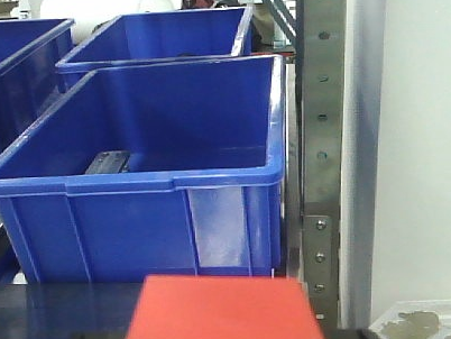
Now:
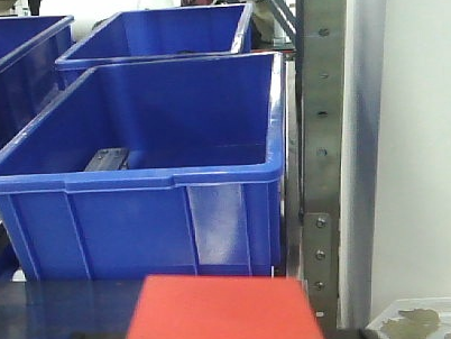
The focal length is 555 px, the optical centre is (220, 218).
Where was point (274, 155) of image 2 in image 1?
[274, 158]
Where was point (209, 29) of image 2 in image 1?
[209, 32]
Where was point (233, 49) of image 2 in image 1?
[234, 52]
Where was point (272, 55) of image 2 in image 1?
[272, 58]
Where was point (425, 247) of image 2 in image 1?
[425, 249]
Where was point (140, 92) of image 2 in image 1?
[141, 95]
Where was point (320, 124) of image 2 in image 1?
[320, 126]
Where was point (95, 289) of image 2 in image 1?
[96, 291]
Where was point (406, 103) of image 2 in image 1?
[406, 106]
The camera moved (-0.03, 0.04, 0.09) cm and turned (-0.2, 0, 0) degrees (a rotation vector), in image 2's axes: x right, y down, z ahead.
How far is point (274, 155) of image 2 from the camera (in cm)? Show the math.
Match in image 1: (274, 158)
Lens distortion: small
With the camera's turn undone = (274, 158) rotated by (0.2, 0, 0) degrees = (274, 156)
Shift in y = 156 - 155 = 1 px, too small to triangulate
Estimated depth ≈ 59.7 cm
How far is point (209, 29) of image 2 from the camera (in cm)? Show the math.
Match in image 1: (209, 32)
Lens distortion: small
With the camera's turn undone = (209, 32) rotated by (0.2, 0, 0) degrees = (209, 30)
Shift in y = 30 - 29 = 1 px, too small to triangulate
Estimated depth ≈ 136.9 cm
